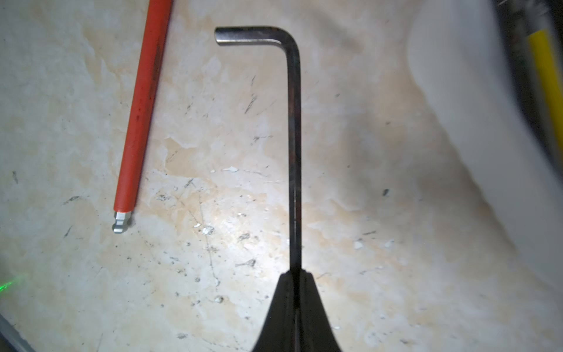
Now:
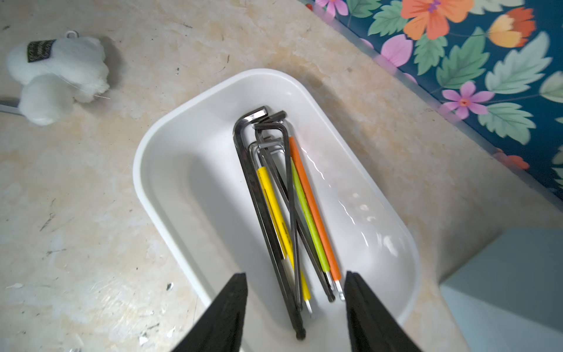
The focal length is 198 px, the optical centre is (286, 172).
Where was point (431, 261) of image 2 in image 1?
out of view
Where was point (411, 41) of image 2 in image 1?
out of view
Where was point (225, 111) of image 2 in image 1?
out of view
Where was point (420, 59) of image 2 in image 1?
out of view
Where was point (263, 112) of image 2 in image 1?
out of view
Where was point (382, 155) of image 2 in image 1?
out of view
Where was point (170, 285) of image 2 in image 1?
[387, 191]
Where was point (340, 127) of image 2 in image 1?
out of view
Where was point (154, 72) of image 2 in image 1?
out of view
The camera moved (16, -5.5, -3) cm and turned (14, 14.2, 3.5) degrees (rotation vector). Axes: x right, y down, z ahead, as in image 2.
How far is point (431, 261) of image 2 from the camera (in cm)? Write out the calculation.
In image 1: out of view, so can't triangulate
Depth ≈ 24.5 cm
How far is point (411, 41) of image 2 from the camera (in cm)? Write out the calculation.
In image 1: out of view, so can't triangulate
Depth ≈ 27.1 cm
